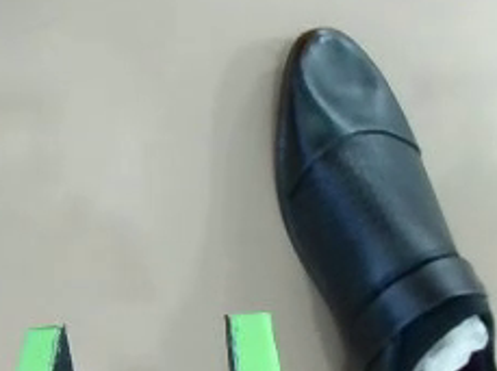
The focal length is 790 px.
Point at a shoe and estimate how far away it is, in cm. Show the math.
Pixel: (361, 211)
Opposite edges: (317, 286), (453, 240)
Size in the image = sqrt((453 - 317)^2 + (286 - 240)^2) = 144 px
Real size ≈ 7.5 cm
Depth = focal length * real size / size in the image = 790 * 7.5 / 144 = 41.1 cm
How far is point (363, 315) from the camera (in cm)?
37.8
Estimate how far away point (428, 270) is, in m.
0.366
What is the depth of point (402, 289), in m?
0.366
